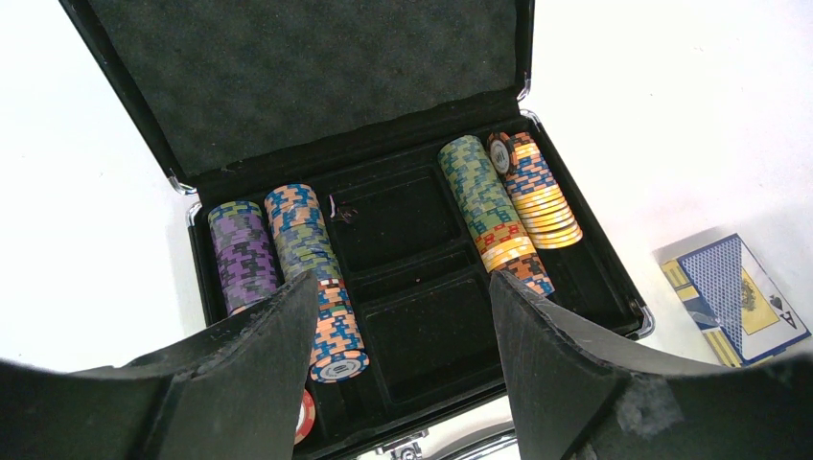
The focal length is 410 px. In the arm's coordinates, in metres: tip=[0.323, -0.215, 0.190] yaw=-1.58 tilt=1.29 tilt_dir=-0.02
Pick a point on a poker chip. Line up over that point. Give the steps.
Poker chip: pixel (306, 254)
Going straight down, the gripper lands at: (393, 347)
Error right in the picture ~ -0.063 m
Error up in the picture ~ 0.057 m
Picture right, in the arm's axes = (cos(yaw), sin(yaw)) = (cos(-1.58), sin(-1.58)) = (-0.009, -1.000)
Picture up, in the arm's axes = (-sin(yaw), cos(yaw)) = (1.000, -0.009)
Move = error right * picture right + error up * picture up = -0.063 * (-0.009, -1.000) + 0.057 * (1.000, -0.009) = (0.058, 0.062) m
Goal = tip + move = (0.323, -0.215) + (0.058, 0.062) = (0.381, -0.153) m
Distance to move = sqrt(0.058**2 + 0.062**2) = 0.085 m
Lined up to begin with (within 0.02 m)? 0.085 >= 0.02, so no
